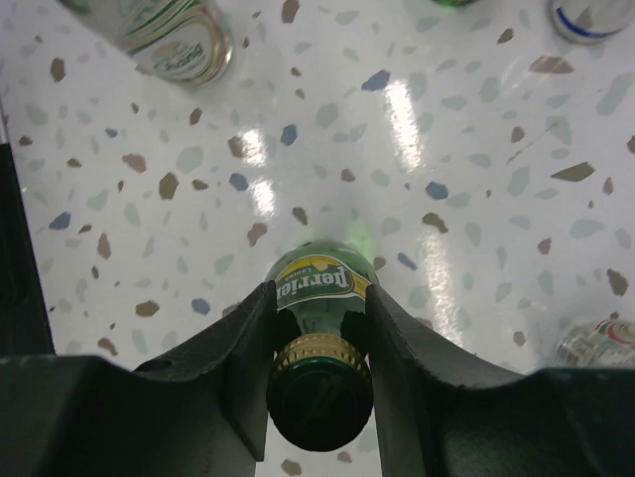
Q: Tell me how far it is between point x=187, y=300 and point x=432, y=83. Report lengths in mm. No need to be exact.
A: 242 millimetres
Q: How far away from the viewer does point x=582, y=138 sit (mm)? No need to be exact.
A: 260 millimetres
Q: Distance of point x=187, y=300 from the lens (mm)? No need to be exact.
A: 304 millimetres
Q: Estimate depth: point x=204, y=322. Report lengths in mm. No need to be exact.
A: 302 millimetres
